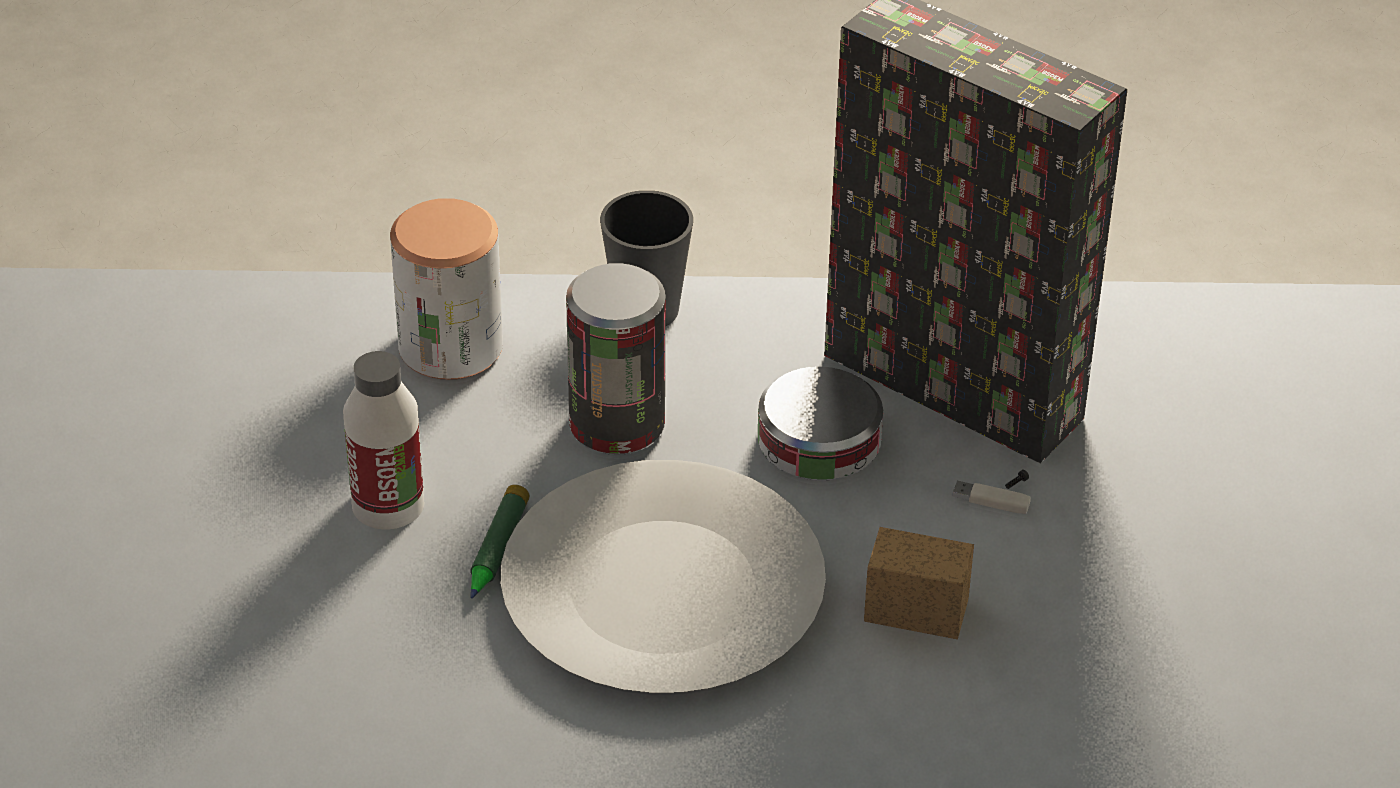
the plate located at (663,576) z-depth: 2.0 m
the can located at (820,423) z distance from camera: 2.0 m
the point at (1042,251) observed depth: 1.9 m
